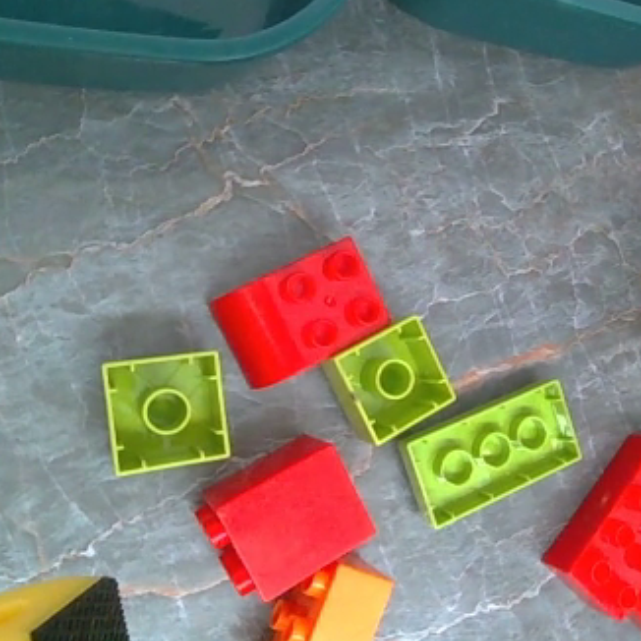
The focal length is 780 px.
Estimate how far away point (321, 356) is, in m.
0.241
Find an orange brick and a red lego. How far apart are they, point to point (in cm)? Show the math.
Orange brick: pixel (325, 622), depth ≈ 22.6 cm
Red lego: pixel (317, 307), depth ≈ 24.3 cm
Offset in the image plane ≈ 9.3 cm
Depth offset = 24.3 − 22.6 = 1.7 cm
Total distance = √(offset in the image plane² + depth offset²) = √(9.3² + 1.7²) = 9.5 cm
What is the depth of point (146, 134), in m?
0.241
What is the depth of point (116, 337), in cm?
23.5
